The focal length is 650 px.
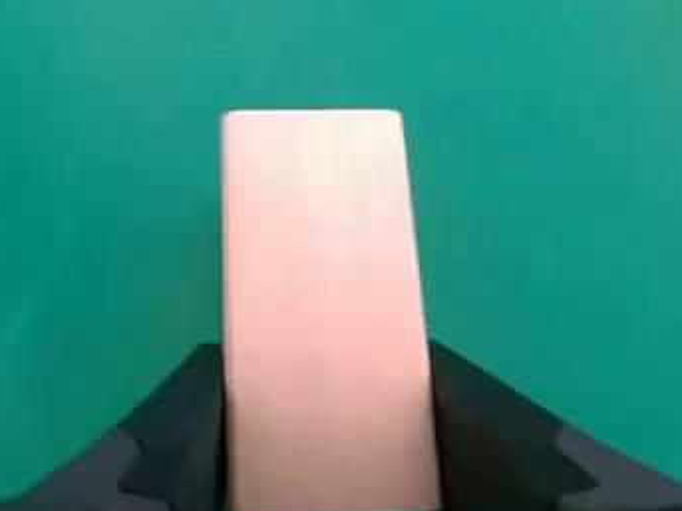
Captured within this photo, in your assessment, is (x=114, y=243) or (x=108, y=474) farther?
(x=114, y=243)

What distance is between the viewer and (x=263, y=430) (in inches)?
3.41

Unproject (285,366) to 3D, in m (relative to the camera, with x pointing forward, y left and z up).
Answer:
(0.090, 0.008, -0.016)

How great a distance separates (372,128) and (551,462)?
58 millimetres

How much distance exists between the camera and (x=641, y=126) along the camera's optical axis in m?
0.153

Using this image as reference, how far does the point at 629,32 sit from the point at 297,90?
81 mm

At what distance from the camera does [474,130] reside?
0.478 ft

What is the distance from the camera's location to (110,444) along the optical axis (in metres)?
0.066

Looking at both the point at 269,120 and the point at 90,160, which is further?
the point at 90,160

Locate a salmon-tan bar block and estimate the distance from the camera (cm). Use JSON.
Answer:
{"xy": [319, 277], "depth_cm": 9.5}

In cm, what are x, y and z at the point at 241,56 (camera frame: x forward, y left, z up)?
(14.3, 2.3, 4.5)

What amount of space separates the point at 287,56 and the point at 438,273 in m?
0.059

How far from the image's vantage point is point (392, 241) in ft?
0.324

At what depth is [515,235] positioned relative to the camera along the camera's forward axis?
13.8 cm

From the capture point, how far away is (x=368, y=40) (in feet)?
0.491

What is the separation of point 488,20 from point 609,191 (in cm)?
4.9

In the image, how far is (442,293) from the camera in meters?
0.131

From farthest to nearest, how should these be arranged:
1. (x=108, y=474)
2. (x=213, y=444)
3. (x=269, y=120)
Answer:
(x=269, y=120)
(x=213, y=444)
(x=108, y=474)
